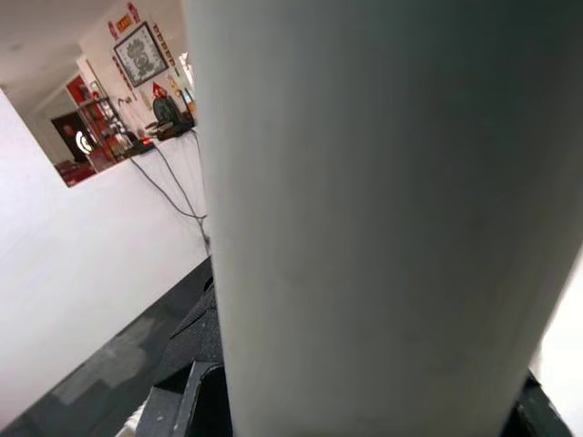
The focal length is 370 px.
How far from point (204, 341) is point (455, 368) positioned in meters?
0.042

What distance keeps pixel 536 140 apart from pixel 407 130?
0.043 feet

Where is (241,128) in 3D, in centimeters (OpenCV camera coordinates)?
(-0.6, -1.0, 4.2)

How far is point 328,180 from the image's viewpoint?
41mm

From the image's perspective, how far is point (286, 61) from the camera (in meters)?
0.038

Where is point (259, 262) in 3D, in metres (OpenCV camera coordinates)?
(-0.004, 0.006, 0.048)

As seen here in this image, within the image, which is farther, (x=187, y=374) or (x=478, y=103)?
(x=187, y=374)

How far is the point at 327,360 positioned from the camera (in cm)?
5.0

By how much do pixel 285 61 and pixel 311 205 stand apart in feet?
0.051

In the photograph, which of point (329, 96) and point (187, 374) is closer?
point (329, 96)

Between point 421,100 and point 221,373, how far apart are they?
2.05 inches

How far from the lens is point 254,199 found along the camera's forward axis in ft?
0.147

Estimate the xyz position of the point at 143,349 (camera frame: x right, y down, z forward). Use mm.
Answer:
(-213, 193, 533)

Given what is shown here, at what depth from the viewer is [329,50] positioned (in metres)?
0.037

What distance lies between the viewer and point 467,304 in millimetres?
44

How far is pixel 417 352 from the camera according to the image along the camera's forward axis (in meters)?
0.048

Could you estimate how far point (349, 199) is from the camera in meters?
0.041

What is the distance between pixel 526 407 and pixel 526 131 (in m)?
0.050

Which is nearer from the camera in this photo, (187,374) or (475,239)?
(475,239)

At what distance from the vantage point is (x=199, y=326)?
73 mm
